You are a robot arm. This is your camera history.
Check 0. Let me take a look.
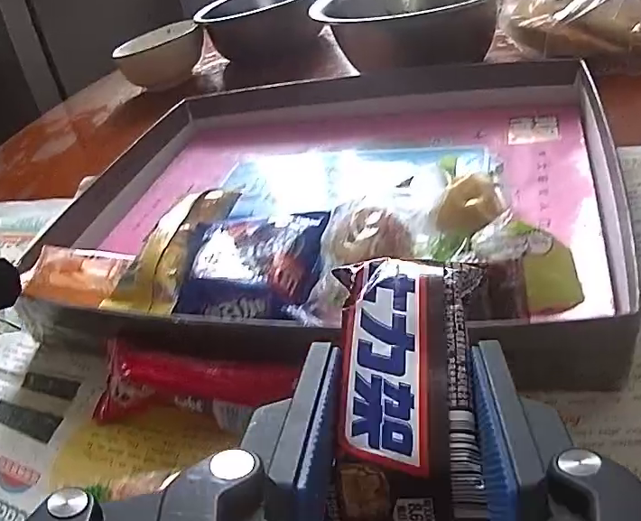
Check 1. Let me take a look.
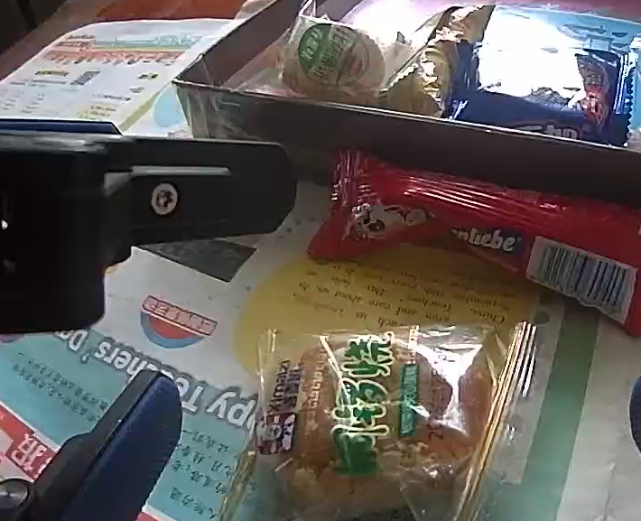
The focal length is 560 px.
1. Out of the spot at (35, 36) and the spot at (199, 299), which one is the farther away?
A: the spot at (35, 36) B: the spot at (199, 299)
A
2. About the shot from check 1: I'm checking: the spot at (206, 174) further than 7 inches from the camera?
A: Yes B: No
B
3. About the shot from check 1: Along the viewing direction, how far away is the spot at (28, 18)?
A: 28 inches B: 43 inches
B
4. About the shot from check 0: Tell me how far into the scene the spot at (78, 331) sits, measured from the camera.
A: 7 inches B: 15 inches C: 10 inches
C
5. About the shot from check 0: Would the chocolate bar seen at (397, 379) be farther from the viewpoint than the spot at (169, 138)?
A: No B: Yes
A
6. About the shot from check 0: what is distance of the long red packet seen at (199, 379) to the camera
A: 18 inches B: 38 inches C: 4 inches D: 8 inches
D
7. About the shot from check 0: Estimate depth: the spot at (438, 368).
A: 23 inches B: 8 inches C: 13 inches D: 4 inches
D
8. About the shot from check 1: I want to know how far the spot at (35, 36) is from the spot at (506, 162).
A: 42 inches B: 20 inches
B
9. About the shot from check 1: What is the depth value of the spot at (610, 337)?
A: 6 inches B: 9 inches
A
